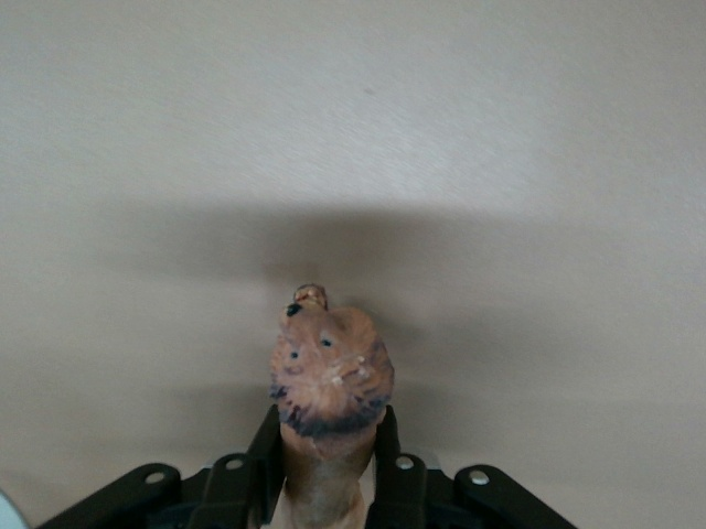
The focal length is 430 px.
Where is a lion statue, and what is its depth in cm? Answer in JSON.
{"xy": [330, 380], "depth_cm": 10.2}
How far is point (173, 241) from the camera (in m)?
0.173
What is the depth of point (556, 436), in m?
0.188
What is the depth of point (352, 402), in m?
0.103
